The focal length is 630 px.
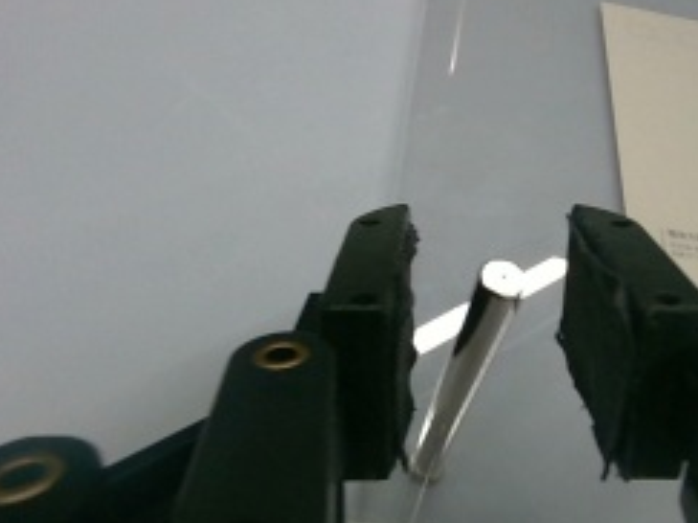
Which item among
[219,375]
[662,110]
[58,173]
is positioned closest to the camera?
[219,375]

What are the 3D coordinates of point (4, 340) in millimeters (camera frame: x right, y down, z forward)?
(-73, 17, 148)

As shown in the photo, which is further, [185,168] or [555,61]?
[555,61]

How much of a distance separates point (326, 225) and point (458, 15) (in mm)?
112

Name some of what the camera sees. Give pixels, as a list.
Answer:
- shiny metal standoff pin (461,375)

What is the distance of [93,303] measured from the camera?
0.504 ft

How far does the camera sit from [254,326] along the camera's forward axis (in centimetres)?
15.0

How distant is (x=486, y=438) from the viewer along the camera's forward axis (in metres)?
0.13

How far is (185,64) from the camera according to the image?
207mm

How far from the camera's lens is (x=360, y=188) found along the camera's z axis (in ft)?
0.58

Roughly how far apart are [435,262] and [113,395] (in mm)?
80

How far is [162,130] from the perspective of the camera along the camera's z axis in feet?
0.62

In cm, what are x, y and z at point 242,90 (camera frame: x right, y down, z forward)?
(-3.1, -5.2, 20.1)

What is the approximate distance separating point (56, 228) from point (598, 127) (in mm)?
159

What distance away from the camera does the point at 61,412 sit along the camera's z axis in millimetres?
137

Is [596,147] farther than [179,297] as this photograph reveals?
Yes

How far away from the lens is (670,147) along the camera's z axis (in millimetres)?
189

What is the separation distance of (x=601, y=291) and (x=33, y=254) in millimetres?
134
